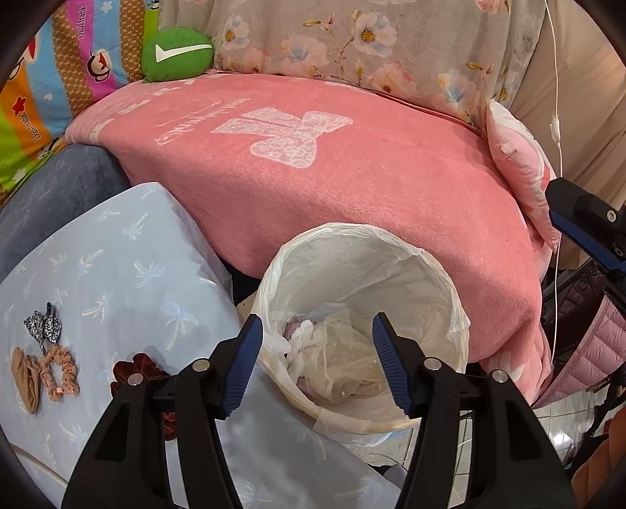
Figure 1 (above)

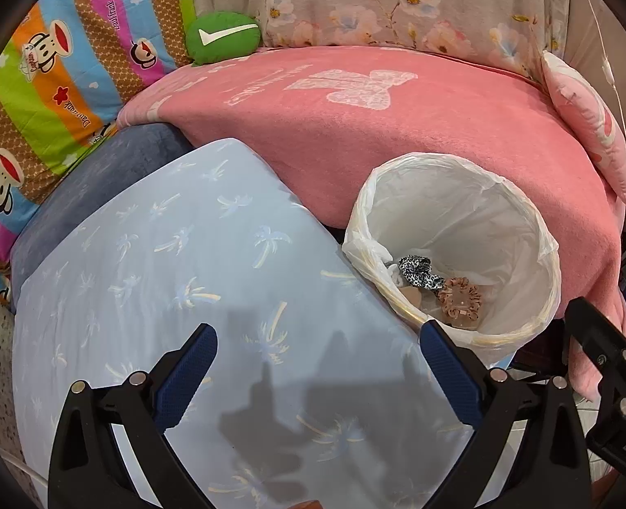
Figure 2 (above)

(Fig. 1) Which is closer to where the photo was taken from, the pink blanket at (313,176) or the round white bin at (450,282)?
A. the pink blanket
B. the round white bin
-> B. the round white bin
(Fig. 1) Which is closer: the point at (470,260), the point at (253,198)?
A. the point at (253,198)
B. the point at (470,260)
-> B. the point at (470,260)
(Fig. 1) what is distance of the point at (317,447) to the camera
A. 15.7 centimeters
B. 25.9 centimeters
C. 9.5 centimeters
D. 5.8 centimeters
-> A. 15.7 centimeters
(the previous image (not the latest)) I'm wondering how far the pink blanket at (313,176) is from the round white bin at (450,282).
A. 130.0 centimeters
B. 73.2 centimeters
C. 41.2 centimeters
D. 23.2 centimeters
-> D. 23.2 centimeters
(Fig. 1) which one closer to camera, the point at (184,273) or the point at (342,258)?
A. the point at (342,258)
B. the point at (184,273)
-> B. the point at (184,273)
